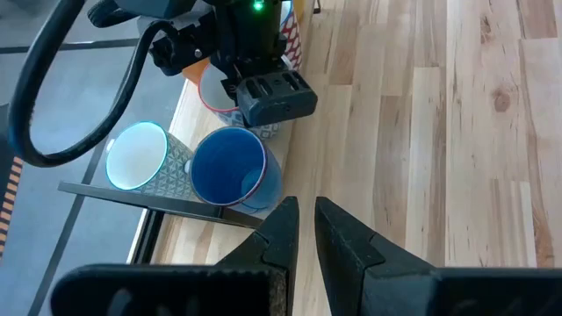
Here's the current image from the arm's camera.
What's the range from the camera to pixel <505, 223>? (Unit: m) Estimated at 0.325 metres.
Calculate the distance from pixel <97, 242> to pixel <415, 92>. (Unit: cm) The distance is about 169.2 centimetres.
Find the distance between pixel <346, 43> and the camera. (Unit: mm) Somewhere near 475 millimetres.
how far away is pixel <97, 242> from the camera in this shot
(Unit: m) Roughly 1.497 metres from the viewpoint.
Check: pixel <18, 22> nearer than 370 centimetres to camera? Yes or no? Yes.
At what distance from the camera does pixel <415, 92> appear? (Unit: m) Depth: 0.411 metres.
